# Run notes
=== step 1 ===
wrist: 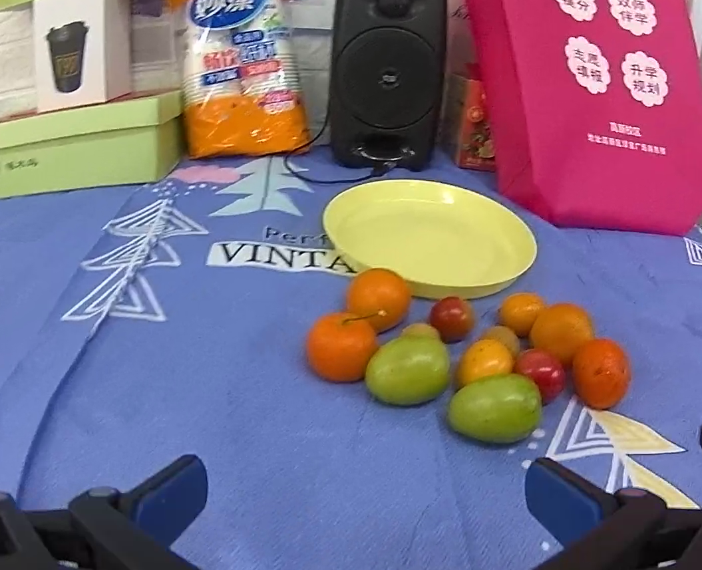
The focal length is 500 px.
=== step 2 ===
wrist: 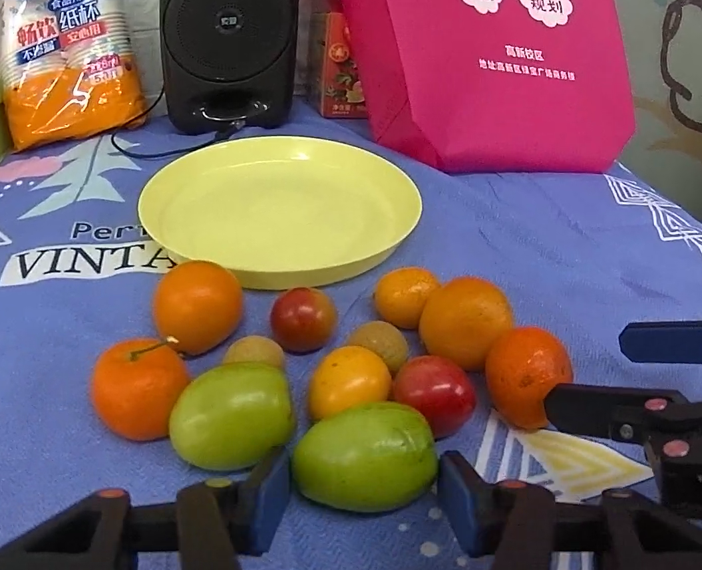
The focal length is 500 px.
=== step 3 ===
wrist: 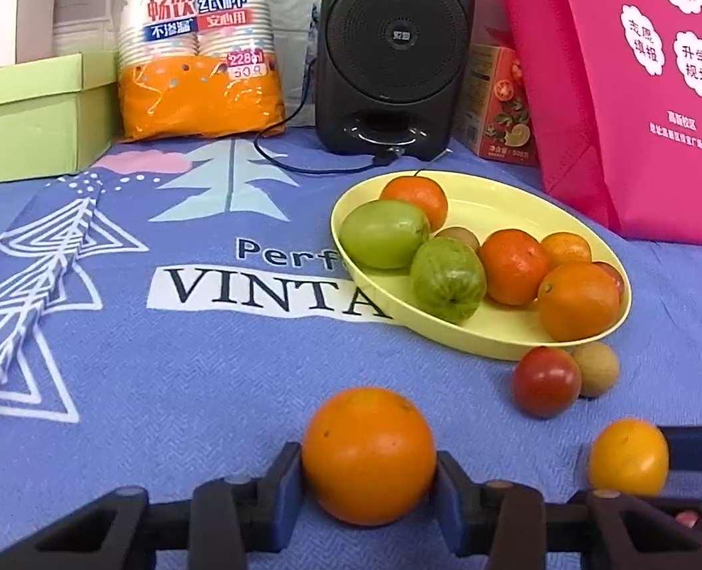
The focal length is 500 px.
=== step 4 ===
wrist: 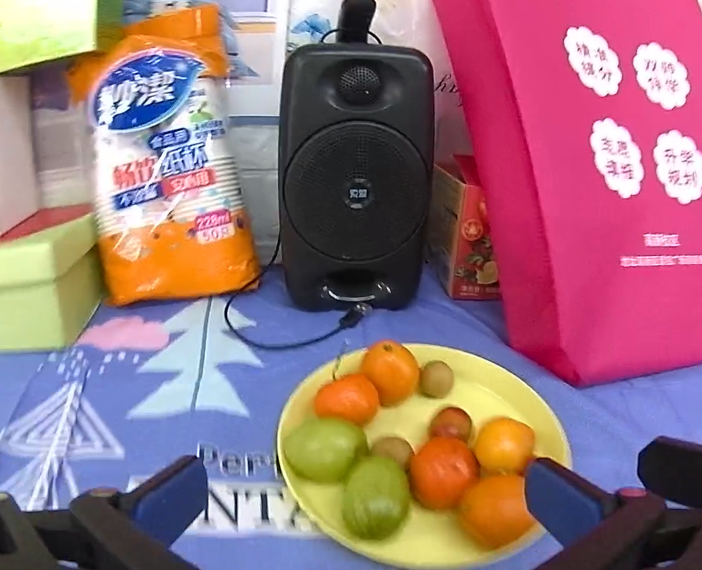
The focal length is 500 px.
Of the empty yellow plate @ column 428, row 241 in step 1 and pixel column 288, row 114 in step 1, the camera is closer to the empty yellow plate @ column 428, row 241 in step 1.
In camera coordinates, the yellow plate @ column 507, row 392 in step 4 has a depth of 13.4 inches.
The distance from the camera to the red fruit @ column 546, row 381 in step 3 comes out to 7.3 inches.
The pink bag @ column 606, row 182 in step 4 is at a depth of 14.5 inches.
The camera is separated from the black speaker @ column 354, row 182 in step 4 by 15.6 inches.
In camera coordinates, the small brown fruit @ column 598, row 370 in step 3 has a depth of 7.8 inches.
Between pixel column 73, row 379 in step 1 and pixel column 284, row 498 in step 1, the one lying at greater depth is pixel column 73, row 379 in step 1.
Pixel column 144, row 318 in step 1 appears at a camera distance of 12.5 inches.
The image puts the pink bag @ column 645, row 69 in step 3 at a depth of 14.2 inches.
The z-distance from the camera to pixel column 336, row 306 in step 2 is 10.1 inches.
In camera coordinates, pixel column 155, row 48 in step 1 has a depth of 22.6 inches.
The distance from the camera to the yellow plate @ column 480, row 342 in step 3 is 8.5 inches.
